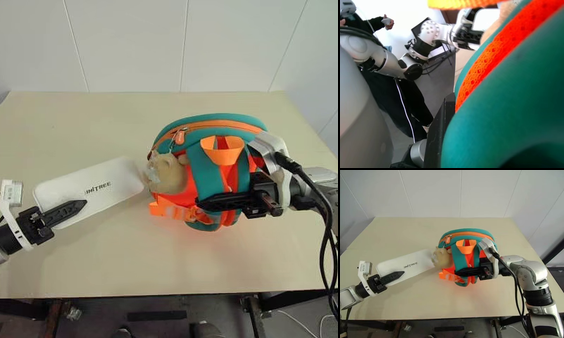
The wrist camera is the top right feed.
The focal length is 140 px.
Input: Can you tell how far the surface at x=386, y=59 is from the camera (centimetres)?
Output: 34.0cm
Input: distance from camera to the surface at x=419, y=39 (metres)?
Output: 0.379m
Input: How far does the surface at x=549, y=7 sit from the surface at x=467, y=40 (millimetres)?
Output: 245mm
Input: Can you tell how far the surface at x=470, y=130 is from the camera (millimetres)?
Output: 51mm
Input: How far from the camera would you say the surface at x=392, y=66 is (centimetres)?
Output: 36.1cm
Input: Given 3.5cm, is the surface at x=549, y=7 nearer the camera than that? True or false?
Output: false
